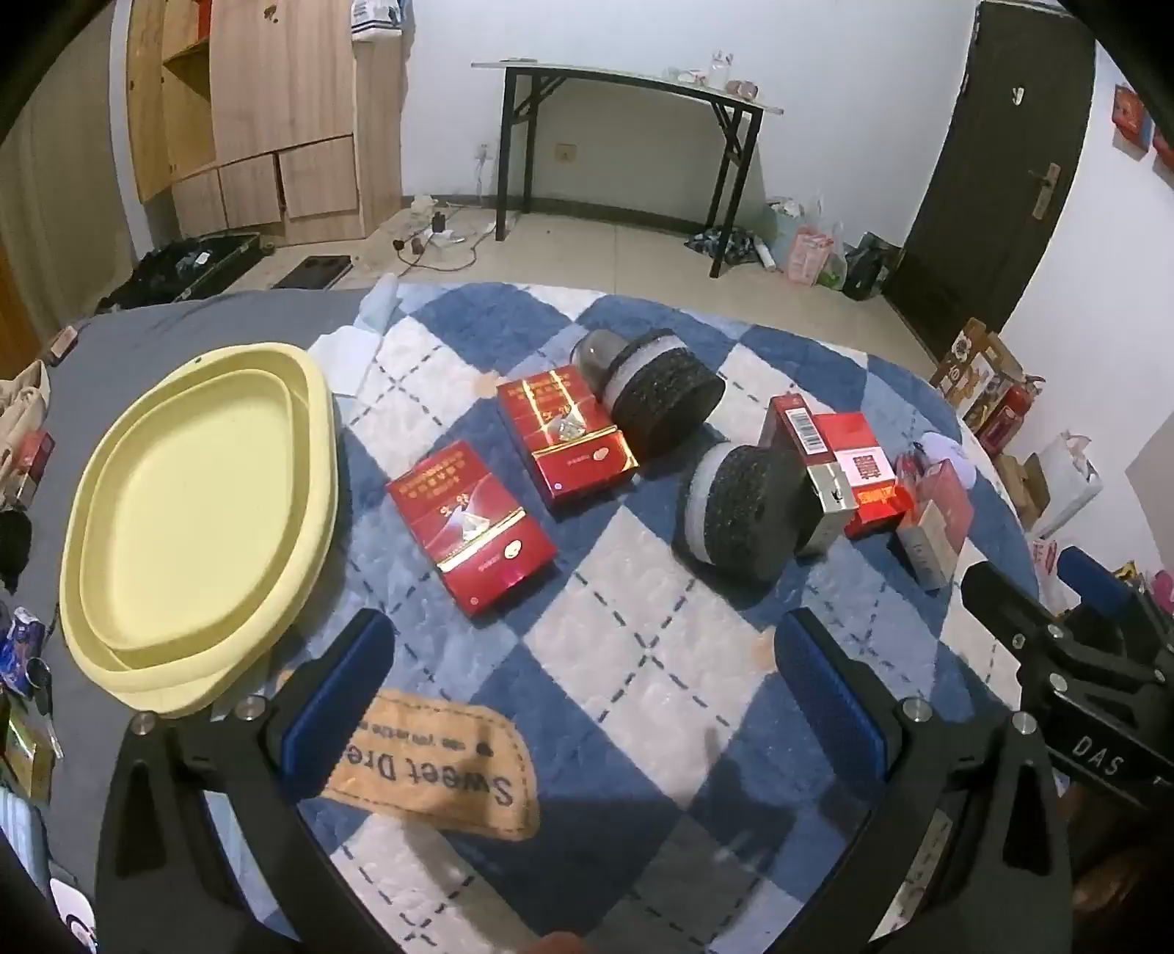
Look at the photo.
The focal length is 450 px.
**width of the red box at (467, 521) (millimeters)?**
55 mm.

**If I drew a straight line from the yellow oval tray at (202, 468) to the red box at (467, 521), how long would it be (millimeters)?**
235 mm.

**Estimate the camera's range to the red box at (467, 521). Report lengths in millimeters.**
235 mm.

**How far off is the yellow oval tray at (202, 468) from whoever took this picture (millimeters)?**
258 mm.

